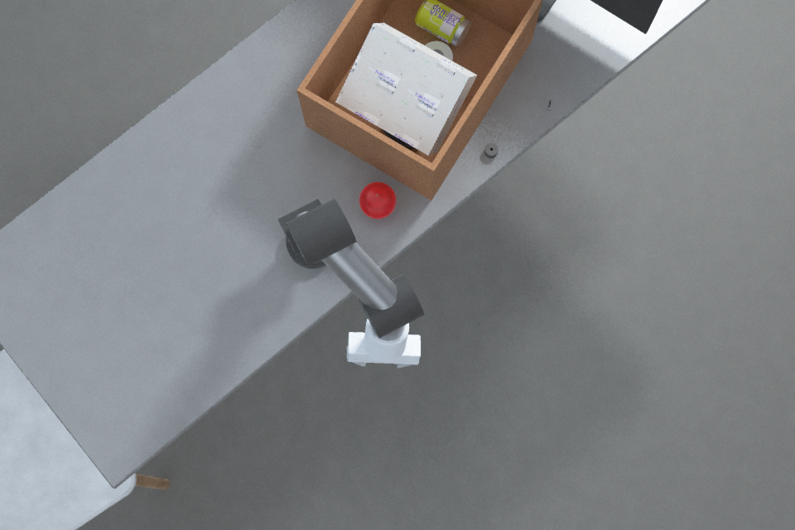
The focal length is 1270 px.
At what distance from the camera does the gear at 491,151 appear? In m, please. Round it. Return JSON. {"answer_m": 2.6}
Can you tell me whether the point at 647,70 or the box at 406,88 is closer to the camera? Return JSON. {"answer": "box at 406,88"}
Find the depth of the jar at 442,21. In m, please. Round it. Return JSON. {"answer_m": 2.6}
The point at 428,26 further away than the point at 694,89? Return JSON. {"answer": false}
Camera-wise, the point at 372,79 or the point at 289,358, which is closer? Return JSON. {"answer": "point at 372,79"}
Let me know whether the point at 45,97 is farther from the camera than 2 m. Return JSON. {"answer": true}
